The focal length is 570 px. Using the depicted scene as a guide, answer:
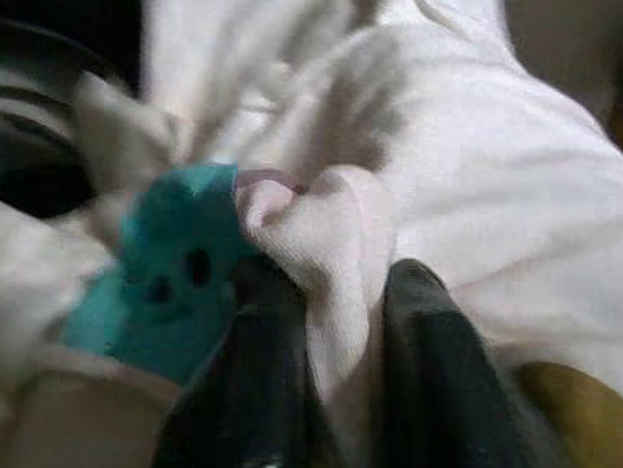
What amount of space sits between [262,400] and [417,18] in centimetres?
14.6

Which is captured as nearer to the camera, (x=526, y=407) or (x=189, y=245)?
(x=526, y=407)

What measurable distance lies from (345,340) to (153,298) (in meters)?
0.058

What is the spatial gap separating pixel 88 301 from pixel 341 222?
0.258 feet

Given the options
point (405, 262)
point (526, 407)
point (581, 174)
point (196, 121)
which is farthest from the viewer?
point (196, 121)

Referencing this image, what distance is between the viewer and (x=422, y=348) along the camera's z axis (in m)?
0.071

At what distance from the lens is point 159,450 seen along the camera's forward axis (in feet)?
0.209

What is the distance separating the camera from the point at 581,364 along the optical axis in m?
0.091

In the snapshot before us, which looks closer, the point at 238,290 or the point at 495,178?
the point at 238,290

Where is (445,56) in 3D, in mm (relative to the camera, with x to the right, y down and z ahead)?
(36, -47, 153)

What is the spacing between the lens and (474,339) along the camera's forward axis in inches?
2.84

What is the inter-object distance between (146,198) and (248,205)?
55 mm

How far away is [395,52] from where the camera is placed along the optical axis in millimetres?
156

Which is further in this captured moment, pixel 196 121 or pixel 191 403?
pixel 196 121

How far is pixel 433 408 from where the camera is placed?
65mm

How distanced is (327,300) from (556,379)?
37 millimetres

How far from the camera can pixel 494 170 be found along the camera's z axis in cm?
12.8

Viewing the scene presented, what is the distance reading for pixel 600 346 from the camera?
0.097m

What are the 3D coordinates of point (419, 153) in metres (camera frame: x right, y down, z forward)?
(0.023, -0.017, 0.121)

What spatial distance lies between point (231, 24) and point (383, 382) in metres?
0.162

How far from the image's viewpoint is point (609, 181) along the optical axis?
5.35 inches

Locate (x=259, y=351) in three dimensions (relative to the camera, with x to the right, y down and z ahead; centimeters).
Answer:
(-0.6, 1.4, 6.8)

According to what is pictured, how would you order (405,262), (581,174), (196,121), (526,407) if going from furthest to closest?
(196,121)
(581,174)
(405,262)
(526,407)
